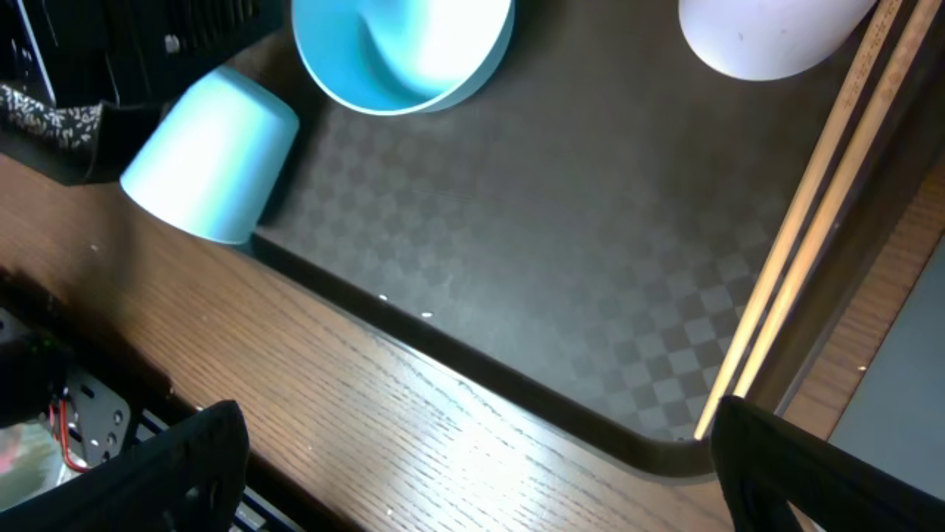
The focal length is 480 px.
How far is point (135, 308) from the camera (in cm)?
36.9
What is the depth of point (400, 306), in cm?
29.2
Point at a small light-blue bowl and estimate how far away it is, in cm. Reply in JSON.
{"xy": [402, 56], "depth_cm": 27.7}
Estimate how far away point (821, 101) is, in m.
0.215
